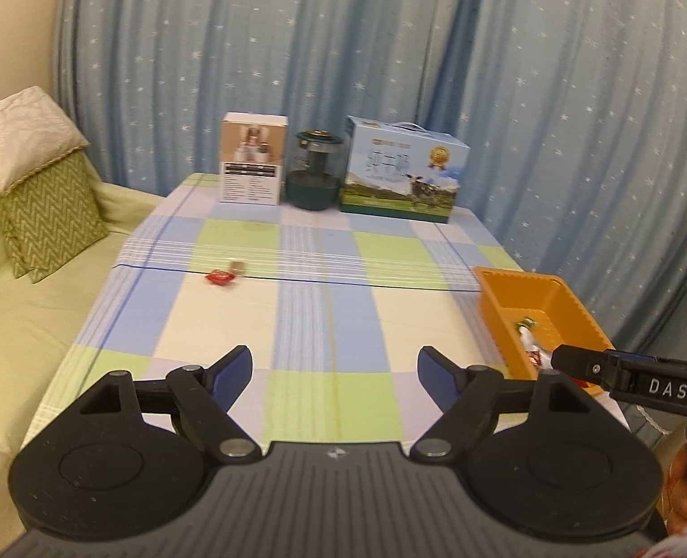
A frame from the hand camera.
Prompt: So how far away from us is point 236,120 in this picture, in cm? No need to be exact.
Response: 61 centimetres

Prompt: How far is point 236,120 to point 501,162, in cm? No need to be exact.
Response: 73 centimetres

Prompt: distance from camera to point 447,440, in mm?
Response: 63 millimetres

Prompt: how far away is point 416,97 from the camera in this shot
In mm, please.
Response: 770 millimetres

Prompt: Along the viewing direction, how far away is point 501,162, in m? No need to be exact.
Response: 0.87 metres

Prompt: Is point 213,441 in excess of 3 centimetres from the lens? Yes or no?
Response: yes

